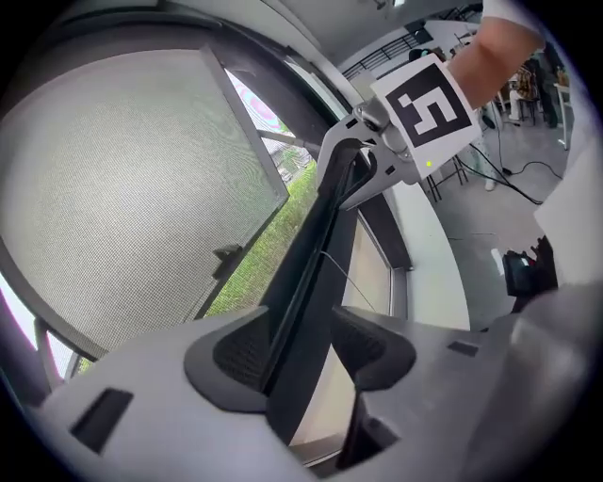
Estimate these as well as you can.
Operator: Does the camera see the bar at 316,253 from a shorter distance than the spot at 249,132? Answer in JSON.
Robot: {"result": true}
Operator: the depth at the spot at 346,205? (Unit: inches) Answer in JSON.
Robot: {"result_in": 7.4}
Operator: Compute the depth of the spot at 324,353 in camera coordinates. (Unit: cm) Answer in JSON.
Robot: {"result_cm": 15.0}
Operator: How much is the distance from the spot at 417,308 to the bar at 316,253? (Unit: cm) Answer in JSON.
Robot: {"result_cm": 74.1}
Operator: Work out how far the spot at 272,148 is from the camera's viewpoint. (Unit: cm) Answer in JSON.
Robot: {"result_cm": 50.4}
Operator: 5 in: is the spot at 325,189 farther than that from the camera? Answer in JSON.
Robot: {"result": true}
